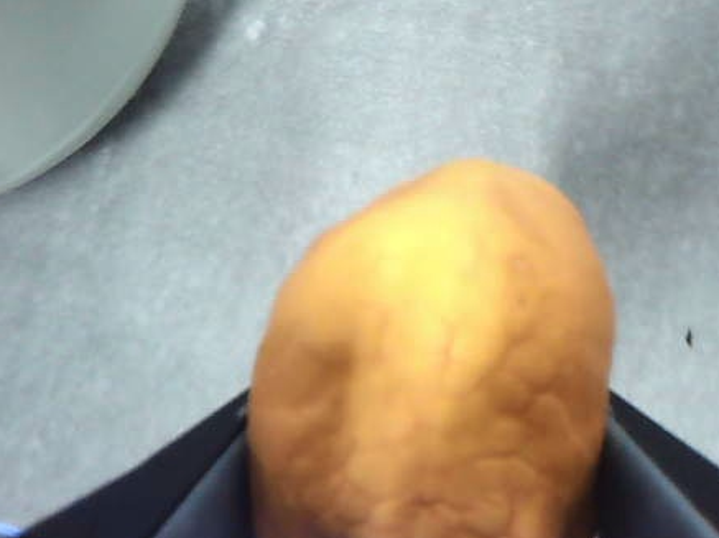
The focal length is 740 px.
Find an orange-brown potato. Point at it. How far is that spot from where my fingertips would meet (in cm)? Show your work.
Where the fingertips would meet: at (427, 400), depth ≈ 13.4 cm
Orange-brown potato: at (431, 392), depth ≈ 8.8 cm
Forward = object depth − fingertip depth = 8.8 − 13.4 = -4.6 cm
Right of the fingertips ≈ 0.1 cm
Down from the fingertips ≈ -1.0 cm
Straight-line distance = √(forward² + right² + down²) = √((-4.6)² + 0.1² + (-1.0)²) = 4.7 cm
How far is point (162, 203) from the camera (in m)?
0.299
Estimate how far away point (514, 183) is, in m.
0.111
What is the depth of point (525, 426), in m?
0.092
